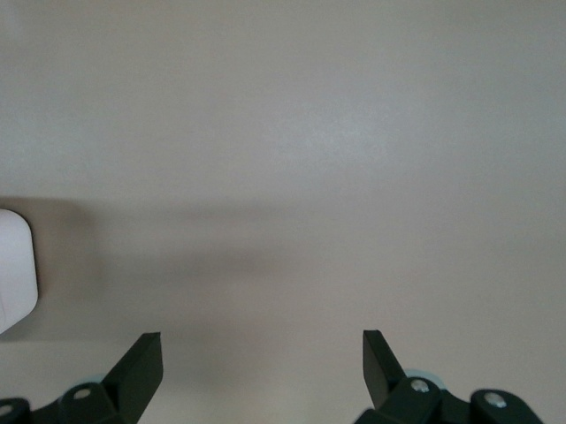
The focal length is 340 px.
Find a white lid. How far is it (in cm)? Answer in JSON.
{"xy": [19, 282], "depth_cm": 54.5}
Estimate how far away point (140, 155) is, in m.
0.578
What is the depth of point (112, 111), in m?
0.567
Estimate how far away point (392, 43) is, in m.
0.552
